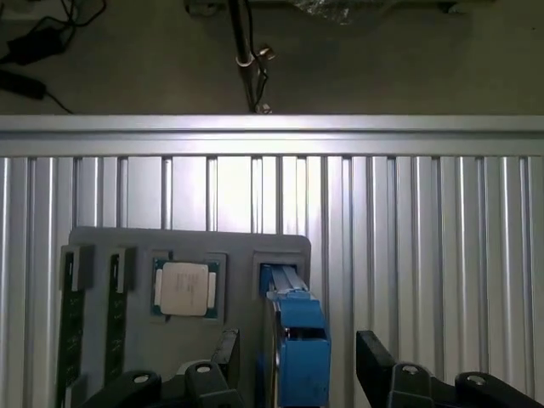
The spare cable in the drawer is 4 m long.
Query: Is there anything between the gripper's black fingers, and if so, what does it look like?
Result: A blue object
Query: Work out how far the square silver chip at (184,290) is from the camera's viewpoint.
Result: around 26.7 centimetres
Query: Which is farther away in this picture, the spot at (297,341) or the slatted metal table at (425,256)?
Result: the slatted metal table
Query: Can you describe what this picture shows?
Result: A robot gripper is over a grey tray of computer parts, with a blue object between its black fingers, on a ridged metal table.
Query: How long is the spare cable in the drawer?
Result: The spare cable in the drawer is 4 m long.
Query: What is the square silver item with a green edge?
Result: A computer processor chip
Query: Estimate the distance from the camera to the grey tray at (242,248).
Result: around 28.3 centimetres
